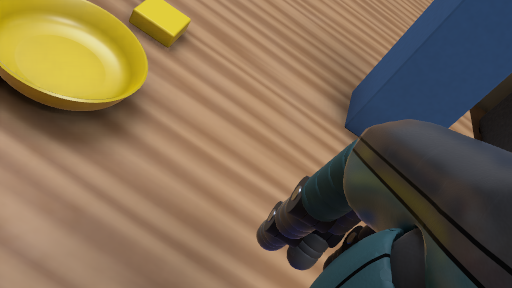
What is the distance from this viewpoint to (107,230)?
260 mm

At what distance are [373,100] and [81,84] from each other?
245 mm

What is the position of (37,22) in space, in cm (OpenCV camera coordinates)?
(-14.4, -8.0, 32.1)

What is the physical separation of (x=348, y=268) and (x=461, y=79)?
0.349 m

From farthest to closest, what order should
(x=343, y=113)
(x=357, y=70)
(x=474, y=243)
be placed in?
(x=357, y=70) > (x=343, y=113) > (x=474, y=243)

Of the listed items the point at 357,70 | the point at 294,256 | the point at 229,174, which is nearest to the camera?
the point at 294,256

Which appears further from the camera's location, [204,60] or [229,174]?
[204,60]

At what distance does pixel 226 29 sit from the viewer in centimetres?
45.9

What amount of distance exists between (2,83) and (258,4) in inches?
12.12

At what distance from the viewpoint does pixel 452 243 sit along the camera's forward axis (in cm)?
7.4

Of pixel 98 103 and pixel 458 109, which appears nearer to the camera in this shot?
pixel 98 103

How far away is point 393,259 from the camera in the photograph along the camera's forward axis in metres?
0.088

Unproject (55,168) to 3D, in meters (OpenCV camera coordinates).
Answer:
(-0.110, 0.013, 0.268)

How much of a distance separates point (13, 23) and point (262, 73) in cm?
20.8

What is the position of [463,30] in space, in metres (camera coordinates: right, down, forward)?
(0.160, -0.087, 0.375)

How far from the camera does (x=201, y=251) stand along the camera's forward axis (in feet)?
0.924

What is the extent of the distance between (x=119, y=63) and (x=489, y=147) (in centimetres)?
28.0

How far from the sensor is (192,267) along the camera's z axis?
0.272m

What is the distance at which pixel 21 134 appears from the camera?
27.1 cm

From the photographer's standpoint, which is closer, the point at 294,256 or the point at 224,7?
the point at 294,256

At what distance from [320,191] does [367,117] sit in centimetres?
29.3

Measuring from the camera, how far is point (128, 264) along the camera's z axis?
253mm

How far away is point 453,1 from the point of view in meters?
0.381
